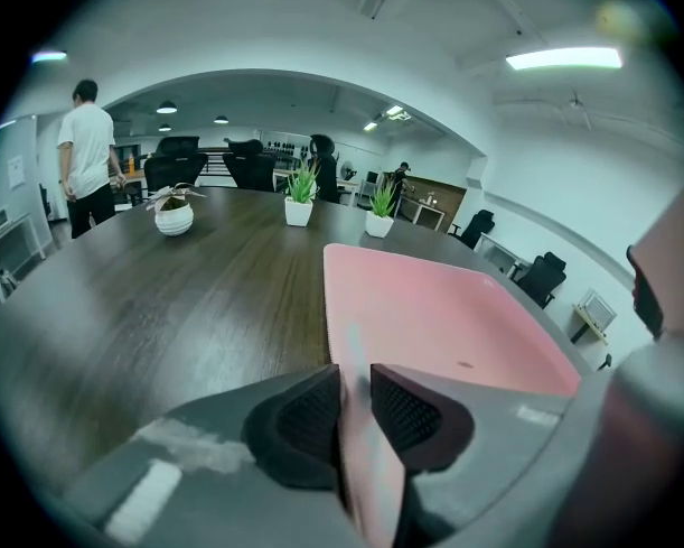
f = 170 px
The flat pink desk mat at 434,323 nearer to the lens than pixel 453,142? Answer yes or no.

yes

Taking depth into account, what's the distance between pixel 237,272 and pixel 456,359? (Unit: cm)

approximately 23.8cm

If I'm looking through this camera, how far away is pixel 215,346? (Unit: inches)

approximately 3.9in

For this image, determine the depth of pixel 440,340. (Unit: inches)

approximately 5.3in

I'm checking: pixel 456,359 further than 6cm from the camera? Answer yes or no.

yes

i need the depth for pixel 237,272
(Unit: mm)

approximately 172mm

